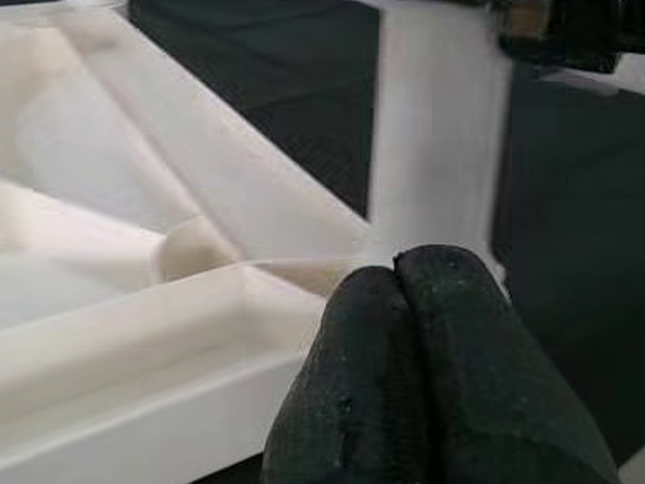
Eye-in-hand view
Compare point [467, 263] with point [363, 463]: which one is closer to the camera?
A: point [363, 463] B: point [467, 263]
=> A
what depth is point [311, 120] at
A: 28.7 inches B: 16.5 inches
=> B
What distance separates point [311, 120] from point [363, 463]?
A: 14.6 inches B: 24.4 inches
=> A
